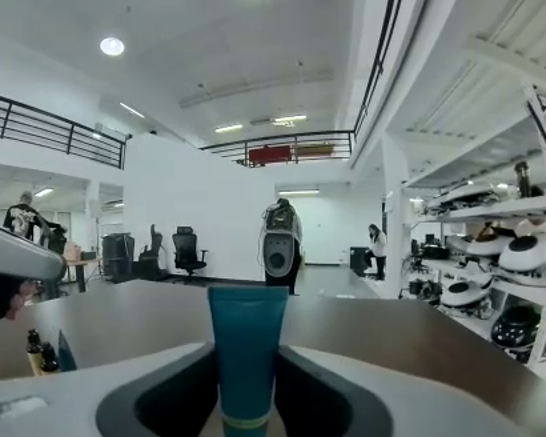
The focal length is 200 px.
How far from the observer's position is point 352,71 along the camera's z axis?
4.364 m

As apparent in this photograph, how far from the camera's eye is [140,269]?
7.176 feet

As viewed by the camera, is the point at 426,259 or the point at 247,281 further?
the point at 247,281

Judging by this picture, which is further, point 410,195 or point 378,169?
point 378,169

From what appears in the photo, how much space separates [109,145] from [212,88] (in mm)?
3756

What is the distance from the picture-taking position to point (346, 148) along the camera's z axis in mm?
5435

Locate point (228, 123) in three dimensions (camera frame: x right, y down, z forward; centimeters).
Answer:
(-179.0, -404.7, 811.7)

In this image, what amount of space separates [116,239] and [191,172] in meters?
2.096

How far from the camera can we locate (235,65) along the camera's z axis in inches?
208.17

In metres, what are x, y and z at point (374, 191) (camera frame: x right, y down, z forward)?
(2.972, -0.842, 5.720)

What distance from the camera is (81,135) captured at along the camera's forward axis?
10.865 ft

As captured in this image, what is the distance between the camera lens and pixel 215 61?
196.75 inches

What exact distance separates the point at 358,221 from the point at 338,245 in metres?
0.907

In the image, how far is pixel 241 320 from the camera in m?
0.093

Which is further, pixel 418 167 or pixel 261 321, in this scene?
pixel 418 167

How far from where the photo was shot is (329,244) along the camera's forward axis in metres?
5.751

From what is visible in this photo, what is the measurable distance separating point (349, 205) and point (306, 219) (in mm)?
1299

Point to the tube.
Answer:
(248, 343)
